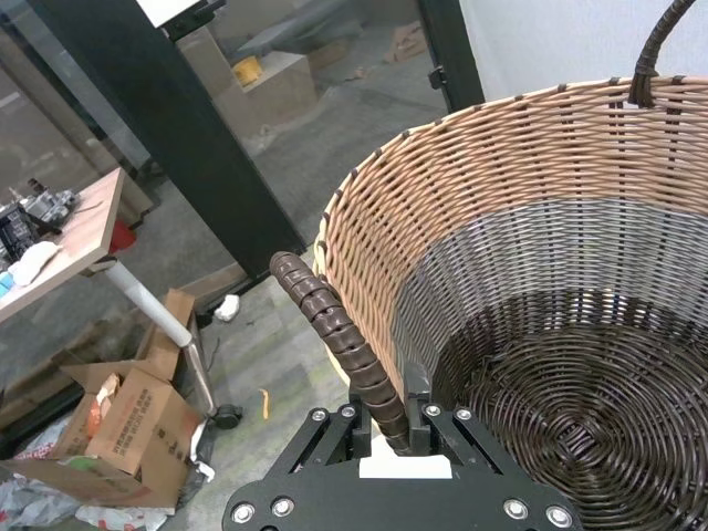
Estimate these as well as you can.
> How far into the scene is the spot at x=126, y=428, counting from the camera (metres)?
1.18
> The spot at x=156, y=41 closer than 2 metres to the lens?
yes
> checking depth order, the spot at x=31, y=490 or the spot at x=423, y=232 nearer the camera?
spot at x=423, y=232
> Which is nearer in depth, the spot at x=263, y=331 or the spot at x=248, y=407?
spot at x=248, y=407
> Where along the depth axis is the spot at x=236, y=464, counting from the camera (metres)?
1.30
